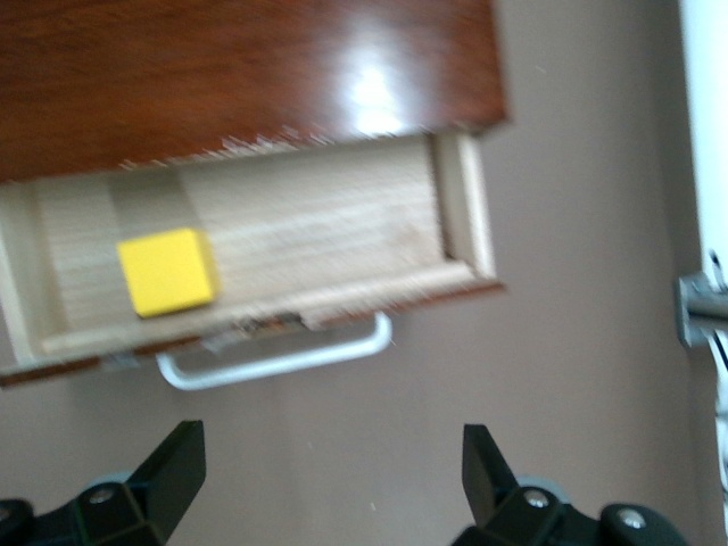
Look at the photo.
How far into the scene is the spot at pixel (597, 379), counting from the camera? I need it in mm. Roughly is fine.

541 millimetres

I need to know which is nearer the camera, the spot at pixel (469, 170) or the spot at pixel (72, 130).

the spot at pixel (72, 130)

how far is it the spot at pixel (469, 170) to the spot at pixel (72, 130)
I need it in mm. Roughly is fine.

252 millimetres

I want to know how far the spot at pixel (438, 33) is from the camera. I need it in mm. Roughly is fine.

272 millimetres

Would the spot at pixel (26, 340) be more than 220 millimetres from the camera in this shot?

yes

